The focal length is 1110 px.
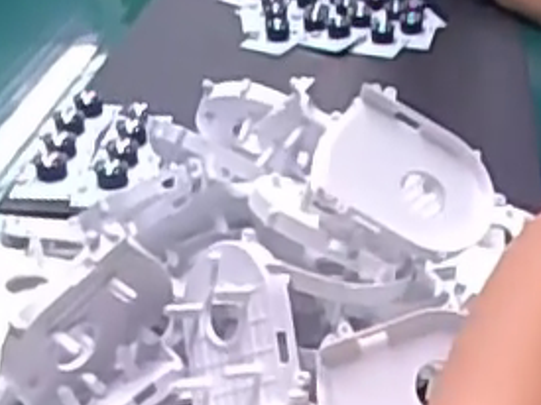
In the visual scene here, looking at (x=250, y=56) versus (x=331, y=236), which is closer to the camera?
(x=331, y=236)

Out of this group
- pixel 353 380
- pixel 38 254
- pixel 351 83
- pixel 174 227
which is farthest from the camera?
pixel 351 83

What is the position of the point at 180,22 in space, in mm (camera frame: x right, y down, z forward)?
(-91, -182, 1144)

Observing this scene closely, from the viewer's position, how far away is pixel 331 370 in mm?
438

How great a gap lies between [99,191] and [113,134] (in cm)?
6.4

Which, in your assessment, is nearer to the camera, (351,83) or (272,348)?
(272,348)

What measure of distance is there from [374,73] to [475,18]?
0.385ft

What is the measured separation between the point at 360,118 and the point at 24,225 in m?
0.230

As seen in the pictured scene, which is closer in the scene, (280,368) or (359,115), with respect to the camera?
(280,368)

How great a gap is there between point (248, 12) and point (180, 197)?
54.0 centimetres

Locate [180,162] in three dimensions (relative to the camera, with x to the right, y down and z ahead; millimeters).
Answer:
(-46, -20, 574)

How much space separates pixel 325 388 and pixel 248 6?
2.206 feet

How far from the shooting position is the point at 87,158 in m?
0.789

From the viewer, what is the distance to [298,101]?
53.1cm

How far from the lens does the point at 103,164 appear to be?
2.481 ft

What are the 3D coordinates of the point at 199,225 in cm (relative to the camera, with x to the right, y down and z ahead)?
(-3.5, 1.1, 54.6)

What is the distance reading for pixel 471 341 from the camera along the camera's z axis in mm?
354

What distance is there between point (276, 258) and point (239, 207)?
6.5 cm

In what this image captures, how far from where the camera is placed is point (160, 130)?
0.590 metres

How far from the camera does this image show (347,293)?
476 mm

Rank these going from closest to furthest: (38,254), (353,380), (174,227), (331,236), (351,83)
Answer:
(353,380)
(331,236)
(174,227)
(38,254)
(351,83)

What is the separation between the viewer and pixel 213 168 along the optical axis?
56.1 centimetres

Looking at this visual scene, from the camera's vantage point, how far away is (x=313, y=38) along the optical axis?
0.975 m
